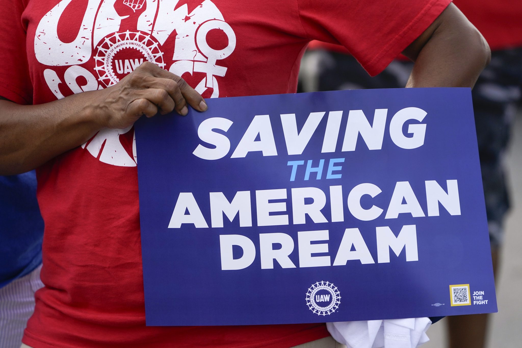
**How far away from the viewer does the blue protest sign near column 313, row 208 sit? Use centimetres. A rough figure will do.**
Approximately 108cm

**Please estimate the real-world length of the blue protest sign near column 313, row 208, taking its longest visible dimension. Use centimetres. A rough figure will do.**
Approximately 43cm

